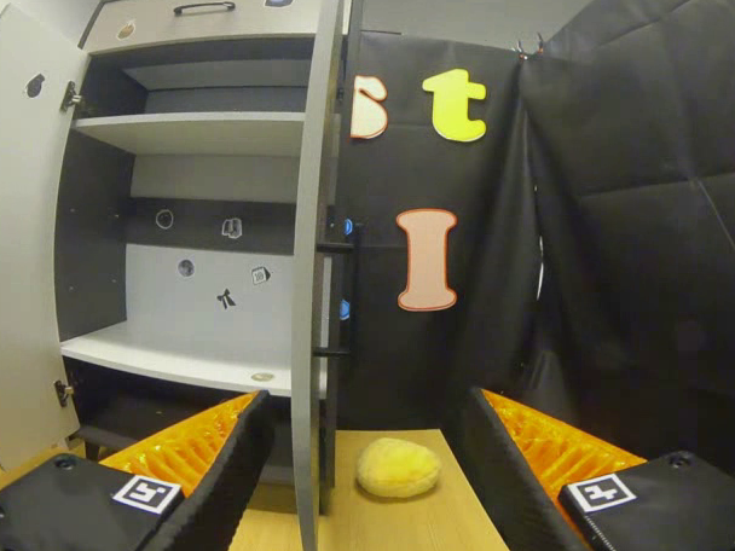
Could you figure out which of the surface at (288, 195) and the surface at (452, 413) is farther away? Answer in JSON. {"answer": "surface at (452, 413)"}
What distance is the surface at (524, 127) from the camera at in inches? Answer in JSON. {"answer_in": 44.2}
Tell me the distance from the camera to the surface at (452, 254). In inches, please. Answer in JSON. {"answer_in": 44.7}
